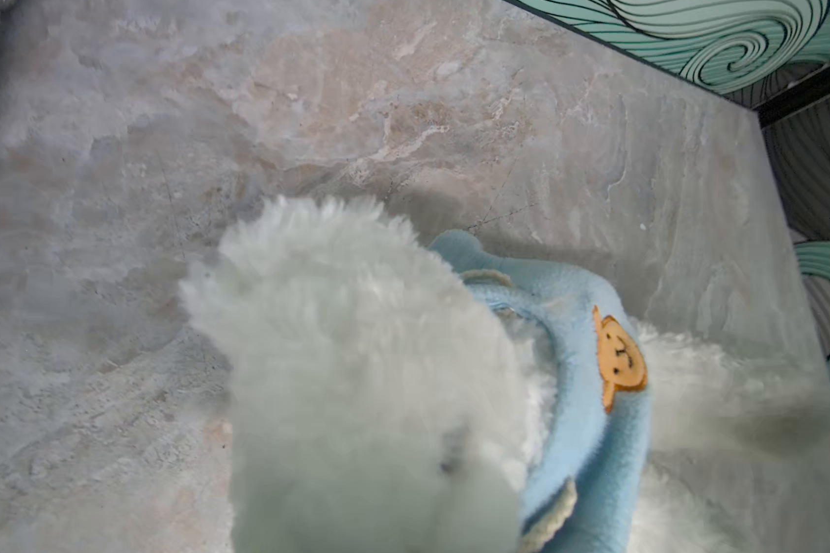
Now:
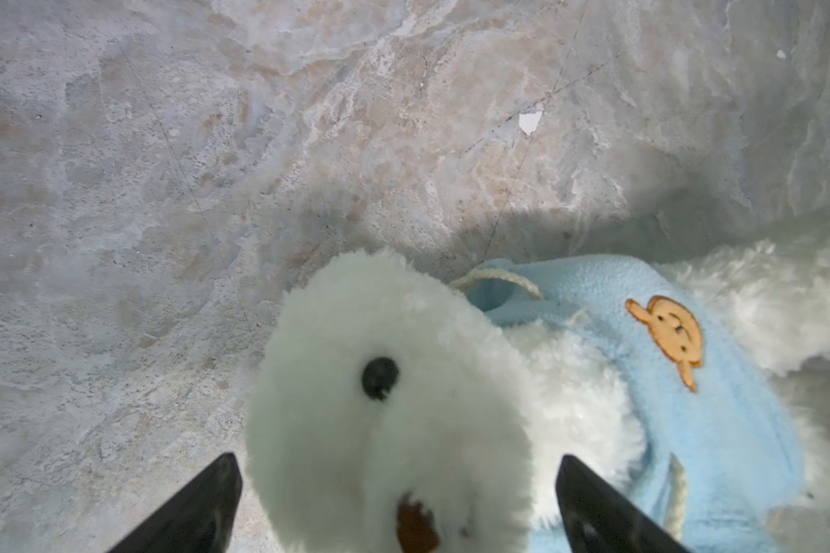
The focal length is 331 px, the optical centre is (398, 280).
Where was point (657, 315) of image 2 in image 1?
moved
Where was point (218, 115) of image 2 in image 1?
[219, 189]
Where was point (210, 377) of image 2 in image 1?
[159, 408]
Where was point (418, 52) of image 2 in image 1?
[387, 173]
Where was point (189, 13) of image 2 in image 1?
[213, 109]
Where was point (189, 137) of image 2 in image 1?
[189, 201]
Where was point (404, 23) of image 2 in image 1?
[379, 151]
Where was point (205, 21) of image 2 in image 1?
[224, 117]
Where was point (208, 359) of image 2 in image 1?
[161, 392]
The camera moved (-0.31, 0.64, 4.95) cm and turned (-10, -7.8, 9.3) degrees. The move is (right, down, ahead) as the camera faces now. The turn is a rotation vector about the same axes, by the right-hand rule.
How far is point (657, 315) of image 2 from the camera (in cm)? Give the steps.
Match in image 1: it moved, so can't triangulate
Estimated depth ≈ 14.6 cm
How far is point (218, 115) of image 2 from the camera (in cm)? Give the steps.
Match in image 1: (219, 189)
Lens distortion: small, but non-square pixels can throw off triangulation
Estimated depth ≈ 19.9 cm
